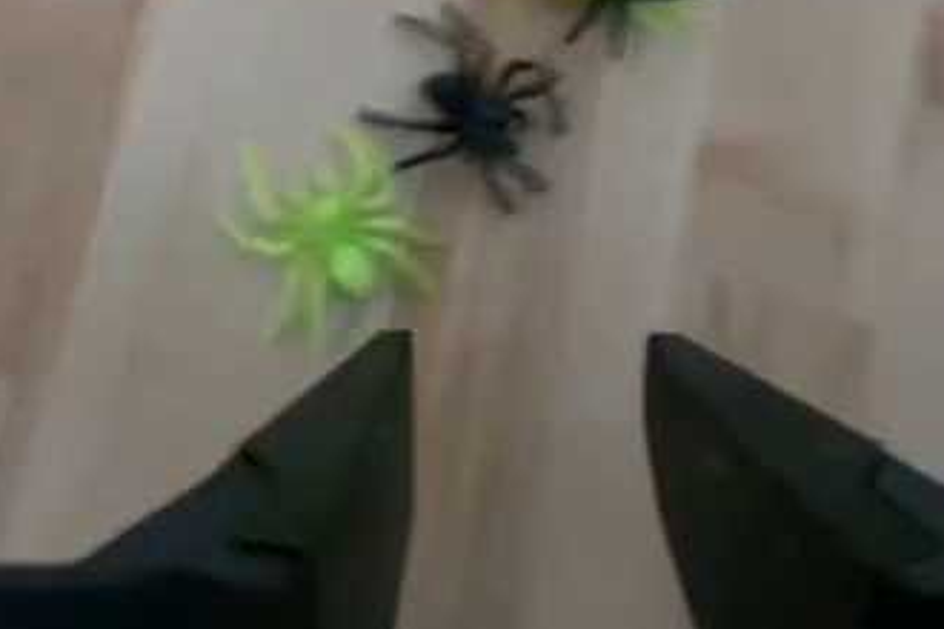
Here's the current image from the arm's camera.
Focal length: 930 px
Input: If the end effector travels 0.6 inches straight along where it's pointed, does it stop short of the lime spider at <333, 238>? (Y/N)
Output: Y
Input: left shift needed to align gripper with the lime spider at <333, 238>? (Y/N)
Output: Y
